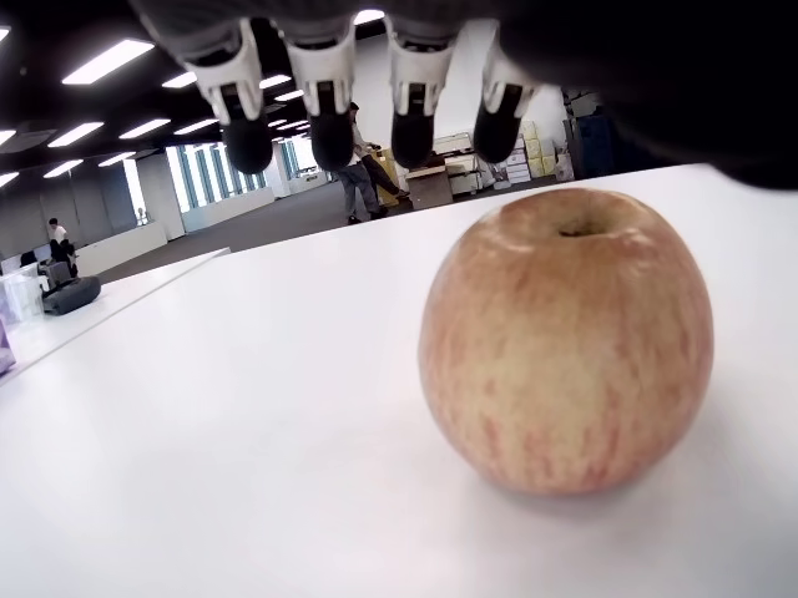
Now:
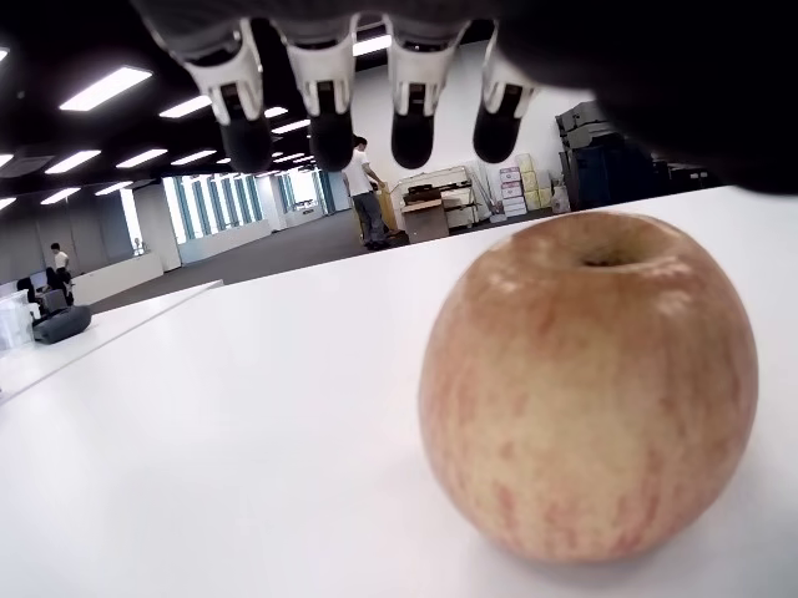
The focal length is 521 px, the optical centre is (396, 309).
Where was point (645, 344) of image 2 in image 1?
[602, 300]
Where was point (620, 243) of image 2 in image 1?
[591, 216]
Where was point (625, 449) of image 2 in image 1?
[586, 386]
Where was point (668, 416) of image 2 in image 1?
[623, 361]
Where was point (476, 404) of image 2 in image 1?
[465, 348]
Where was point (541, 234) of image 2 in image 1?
[525, 208]
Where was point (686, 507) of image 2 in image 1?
[646, 443]
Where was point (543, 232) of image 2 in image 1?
[526, 205]
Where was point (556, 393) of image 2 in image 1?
[529, 338]
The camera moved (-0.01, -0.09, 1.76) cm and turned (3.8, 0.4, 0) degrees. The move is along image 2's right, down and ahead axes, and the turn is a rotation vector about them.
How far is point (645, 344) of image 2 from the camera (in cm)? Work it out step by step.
In image 1: (602, 300)
Lens distortion: too large to triangulate
Depth ≈ 6.5 cm
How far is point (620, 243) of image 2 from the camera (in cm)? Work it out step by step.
In image 1: (591, 216)
Lens distortion: too large to triangulate
Depth ≈ 9.3 cm
